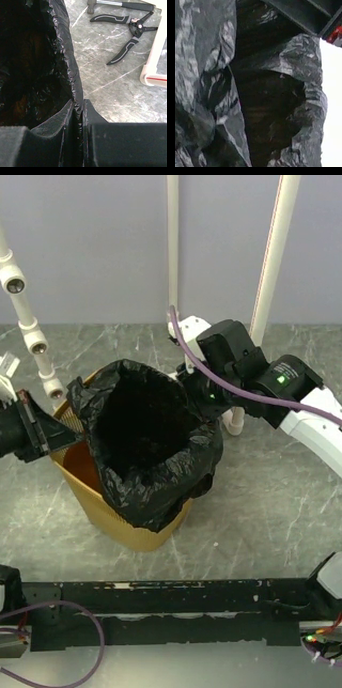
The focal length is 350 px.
Of the two, the spot at (308, 42) and the spot at (328, 79), the one nearest the camera is the spot at (308, 42).
From where the picture was taken, the spot at (288, 43) is about 29.7 cm away.
In the comparison between the spot at (335, 89) and the spot at (283, 102), the closer to the camera is the spot at (283, 102).
Measured from the camera, the spot at (291, 120) is 28.0 cm away.
Measured point to point, the spot at (308, 42) and the spot at (328, 79) are 55.8 cm apart.
The range from the camera to the spot at (261, 131) is 29.4 cm.
